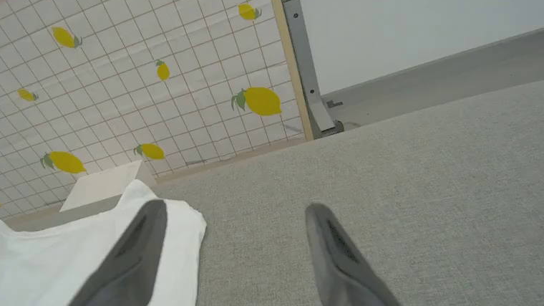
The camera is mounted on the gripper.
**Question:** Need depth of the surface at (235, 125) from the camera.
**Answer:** 94.1 centimeters

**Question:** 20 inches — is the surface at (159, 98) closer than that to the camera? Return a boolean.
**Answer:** false

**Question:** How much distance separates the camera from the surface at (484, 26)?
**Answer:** 104.5 centimeters

